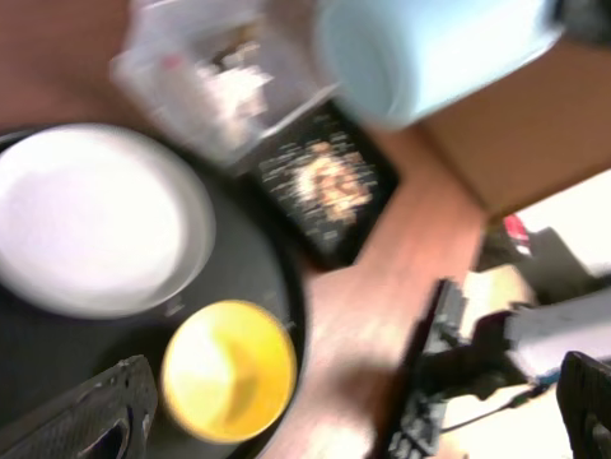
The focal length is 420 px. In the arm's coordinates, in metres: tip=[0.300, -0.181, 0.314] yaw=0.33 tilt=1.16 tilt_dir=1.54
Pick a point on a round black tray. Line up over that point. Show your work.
Round black tray: pixel (28, 352)
Where the gripper would land: (80, 455)
Gap right in the image: about -0.057 m
Gap up in the image: about 0.067 m
Image right, in the arm's axes = (cos(yaw), sin(yaw)) = (cos(0.33), sin(0.33)) = (0.946, 0.324)
Image up, in the arm's axes = (-sin(yaw), cos(yaw)) = (-0.324, 0.946)
Move = gap right * image right + gap up * image up = -0.057 * (0.946, 0.324) + 0.067 * (-0.324, 0.946) = (-0.076, 0.045) m
New position = tip + move = (0.300, -0.181) + (-0.076, 0.045) = (0.224, -0.136) m
Distance to move = sqrt((-0.076)^2 + 0.045^2) = 0.088 m
Lined up before moving (within 0.02 m)? 0.088 >= 0.02, so no
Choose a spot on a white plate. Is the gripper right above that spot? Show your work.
White plate: pixel (91, 214)
Where the gripper would land: (80, 455)
Gap right in the image: about -0.055 m (measured parallel to the ground, though from here the point appears right of the landing spot)
Gap up in the image: about 0.197 m
Image right, in the arm's axes = (cos(yaw), sin(yaw)) = (cos(0.33), sin(0.33)) = (0.946, 0.324)
Image up, in the arm's axes = (-sin(yaw), cos(yaw)) = (-0.324, 0.946)
Move = gap right * image right + gap up * image up = -0.055 * (0.946, 0.324) + 0.197 * (-0.324, 0.946) = (-0.116, 0.169) m
New position = tip + move = (0.300, -0.181) + (-0.116, 0.169) = (0.184, -0.012) m
Distance to move = sqrt((-0.116)^2 + 0.169^2) = 0.205 m
Lined up (within 0.02 m)? 0.205 >= 0.02, so no
